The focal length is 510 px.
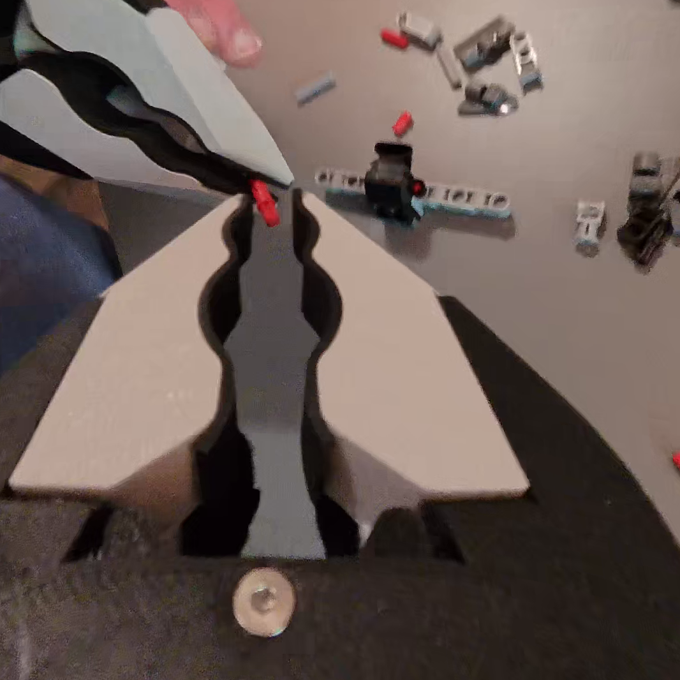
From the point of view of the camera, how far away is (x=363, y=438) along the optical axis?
0.07m

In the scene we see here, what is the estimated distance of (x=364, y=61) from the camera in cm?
24.7

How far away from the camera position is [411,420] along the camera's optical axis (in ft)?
0.25

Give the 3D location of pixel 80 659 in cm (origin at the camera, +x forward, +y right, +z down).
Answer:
(4.9, -2.3, 2.7)

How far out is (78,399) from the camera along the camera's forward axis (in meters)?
0.07

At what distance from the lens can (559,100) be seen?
209 millimetres

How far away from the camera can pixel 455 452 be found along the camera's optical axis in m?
0.07

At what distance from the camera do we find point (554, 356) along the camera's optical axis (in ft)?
0.66

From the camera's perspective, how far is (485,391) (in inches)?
3.26

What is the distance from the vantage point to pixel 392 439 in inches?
2.93

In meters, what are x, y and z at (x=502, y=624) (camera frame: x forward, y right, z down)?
(0.056, 0.014, 0.025)

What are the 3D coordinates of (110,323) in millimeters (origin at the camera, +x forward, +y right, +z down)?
(84, -40, -3)
